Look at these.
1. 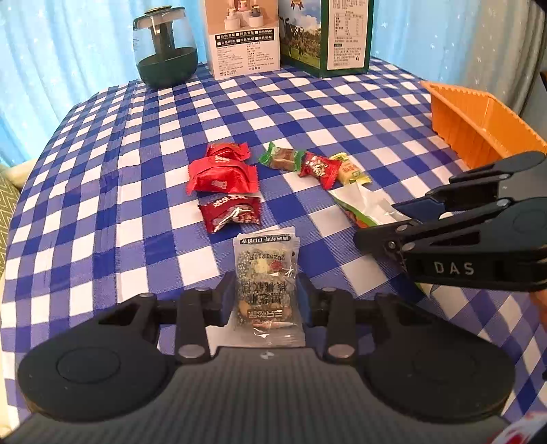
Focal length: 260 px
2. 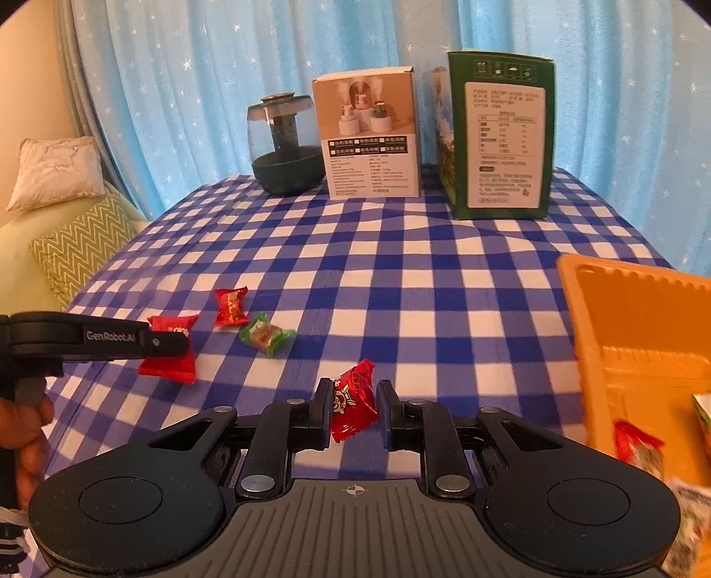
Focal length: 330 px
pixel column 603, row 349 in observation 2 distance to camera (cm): 20.6
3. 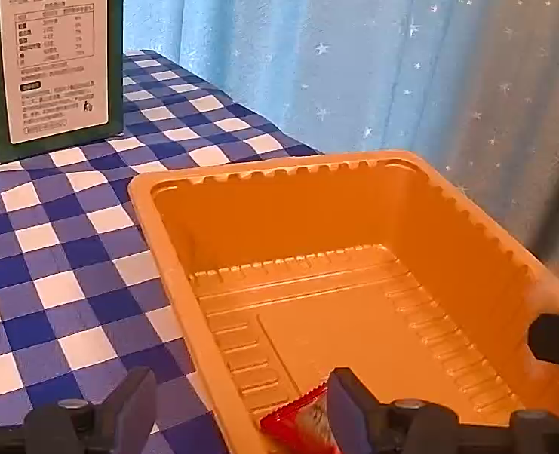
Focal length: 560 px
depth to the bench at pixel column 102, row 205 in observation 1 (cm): 22.9
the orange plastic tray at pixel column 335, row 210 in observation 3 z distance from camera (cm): 39.1
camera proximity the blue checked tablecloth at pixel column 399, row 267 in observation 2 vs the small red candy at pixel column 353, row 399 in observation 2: small red candy
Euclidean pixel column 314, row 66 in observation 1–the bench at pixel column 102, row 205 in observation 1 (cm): 41.2
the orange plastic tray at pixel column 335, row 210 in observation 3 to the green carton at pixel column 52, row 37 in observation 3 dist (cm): 26.7
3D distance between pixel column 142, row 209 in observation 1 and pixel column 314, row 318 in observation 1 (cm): 19.5
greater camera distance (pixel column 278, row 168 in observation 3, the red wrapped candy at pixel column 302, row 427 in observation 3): pixel column 278, row 168 in observation 3
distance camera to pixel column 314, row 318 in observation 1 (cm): 9.2
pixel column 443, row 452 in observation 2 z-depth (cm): 6.7
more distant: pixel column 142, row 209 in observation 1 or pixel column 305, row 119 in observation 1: pixel column 305, row 119 in observation 1
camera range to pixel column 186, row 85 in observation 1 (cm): 42.1
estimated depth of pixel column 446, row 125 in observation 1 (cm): 26.7
